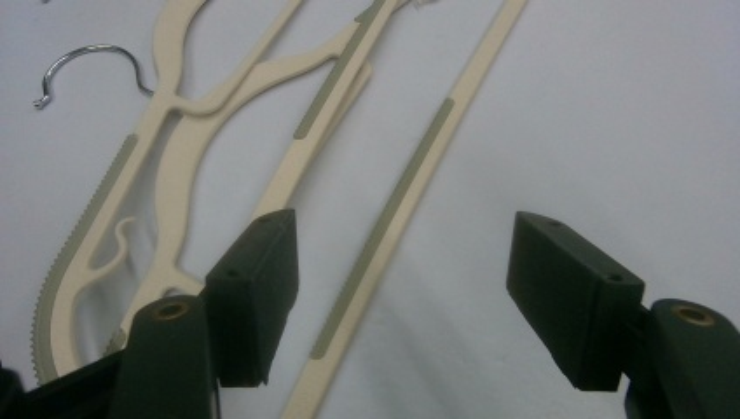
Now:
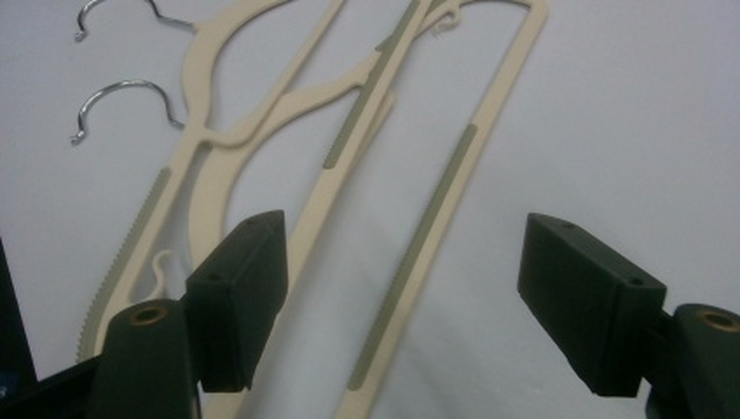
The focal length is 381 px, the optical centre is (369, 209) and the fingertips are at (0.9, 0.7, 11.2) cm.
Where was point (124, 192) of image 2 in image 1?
[89, 158]
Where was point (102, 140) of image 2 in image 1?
[67, 105]
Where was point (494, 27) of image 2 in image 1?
[478, 1]
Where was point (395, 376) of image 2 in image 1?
[359, 345]
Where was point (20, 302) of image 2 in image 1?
out of view
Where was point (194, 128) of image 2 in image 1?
[164, 95]
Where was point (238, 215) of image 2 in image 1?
[207, 184]
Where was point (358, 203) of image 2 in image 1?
[329, 174]
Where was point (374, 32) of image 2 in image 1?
[353, 3]
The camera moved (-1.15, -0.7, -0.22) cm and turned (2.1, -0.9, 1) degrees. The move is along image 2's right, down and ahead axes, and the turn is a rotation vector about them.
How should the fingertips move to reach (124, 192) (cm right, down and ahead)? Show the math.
Match in image 1: (89, 158)
Lens distortion: small
Without the rotation = (89, 158) rotated by (-2.1, 0.9, -1) degrees = (98, 177)
Shift in x = 98 − 124 = -26 px
Pixels from centre = 98 − 369 = -271 px
Depth = (focal length × move right − pixels from centre × move ahead) ÷ shift = (381 × (-1.15) − (-271) × (-0.22)) ÷ (-26) = (-438.15 − 59.62) ÷ (-26) = -497.77 ÷ (-26) = 19.1 cm
Right of the camera ≈ -12.4 cm
Down from the camera ≈ -0.9 cm
From the fingertips = (right, down, depth) − fingertips = (-12.4, -0.9, 19.1) − (0.9, 0.7, 11.2) = (-13.3, -1.6, 7.9) cm
Between the fingers? no
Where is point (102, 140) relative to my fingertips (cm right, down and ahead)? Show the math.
Match in image 1: (67, 105)
Lens distortion: small
Without the rotation = (67, 105) rotated by (-2.1, 0.9, -1) degrees = (78, 126)
Shift in x = 78 − 102 = -24 px
Pixels from centre = 78 − 369 = -291 px
Depth = (focal length × move right − pixels from centre × move ahead) ÷ shift = (381 × (-1.15) − (-291) × (-0.22)) ÷ (-24) = (-438.15 − 64.02) ÷ (-24) = -502.17 ÷ (-24) = 20.9 cm
Right of the camera ≈ -14.8 cm
Down from the camera ≈ -3.8 cm
From the fingertips = (right, down, depth) − fingertips = (-14.8, -3.8, 20.9) − (0.9, 0.7, 11.2) = (-15.7, -4.5, 9.7) cm
Between the fingers? no
